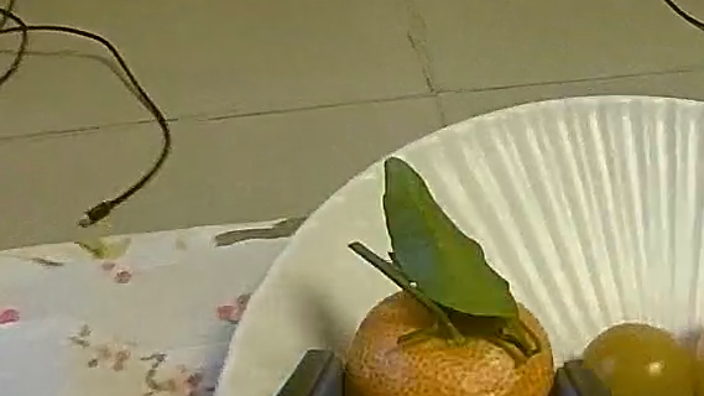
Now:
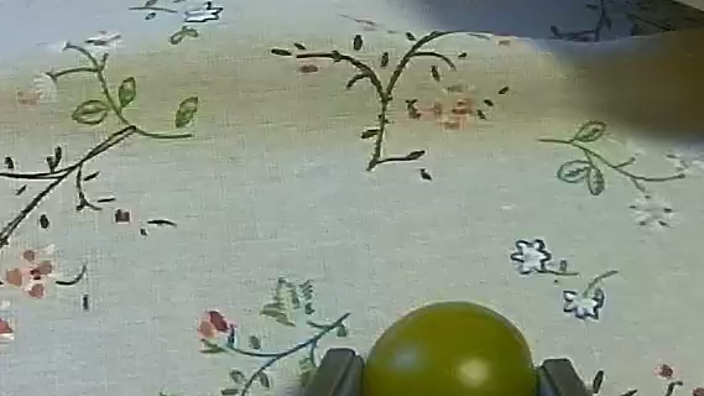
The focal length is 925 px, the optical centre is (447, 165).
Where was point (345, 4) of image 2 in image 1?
out of view
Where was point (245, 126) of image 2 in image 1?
out of view
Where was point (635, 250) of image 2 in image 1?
out of view
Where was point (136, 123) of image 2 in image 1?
out of view
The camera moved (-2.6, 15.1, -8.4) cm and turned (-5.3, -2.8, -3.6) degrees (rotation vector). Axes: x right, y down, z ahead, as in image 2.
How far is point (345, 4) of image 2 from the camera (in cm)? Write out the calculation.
In image 1: out of view, so can't triangulate
Estimated depth ~ 23.4 cm
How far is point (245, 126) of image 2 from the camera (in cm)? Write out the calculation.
In image 1: out of view, so can't triangulate
Estimated depth ~ 20.4 cm
